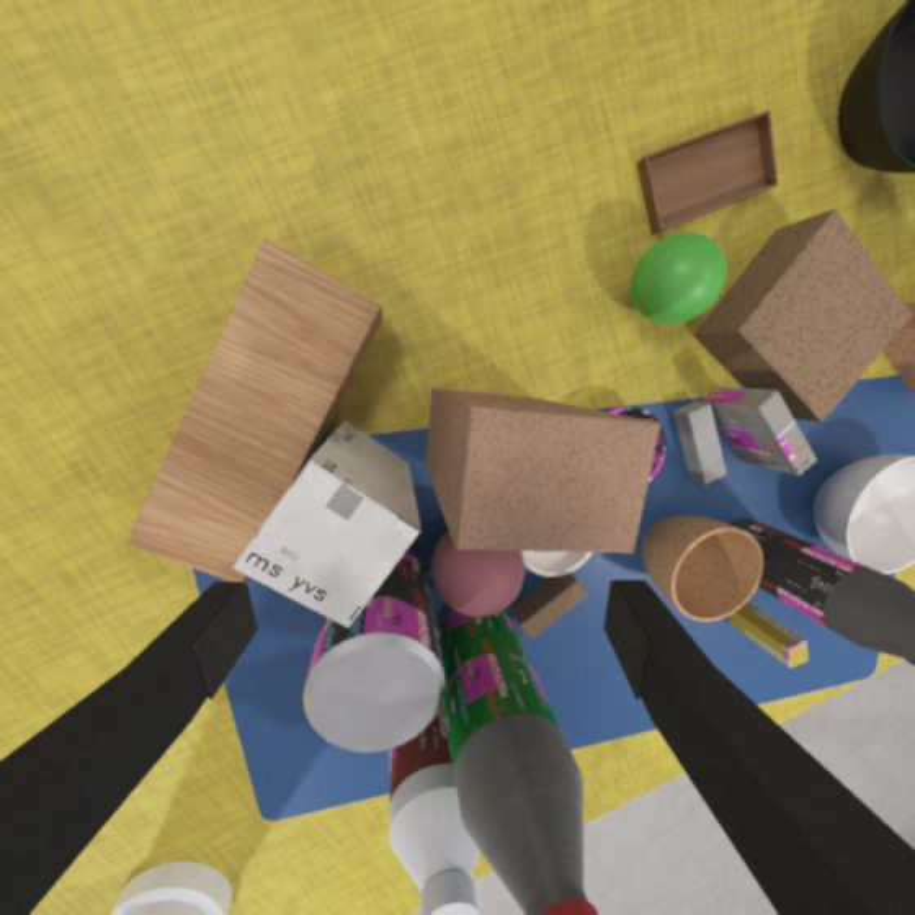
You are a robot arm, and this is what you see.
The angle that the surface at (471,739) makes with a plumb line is 0 degrees.
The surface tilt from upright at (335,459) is 0 degrees.
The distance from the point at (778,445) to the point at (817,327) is 8.6cm.
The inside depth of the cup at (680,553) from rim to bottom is 4.9cm.
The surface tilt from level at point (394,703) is 0 degrees.
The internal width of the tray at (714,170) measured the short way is 4.4cm.
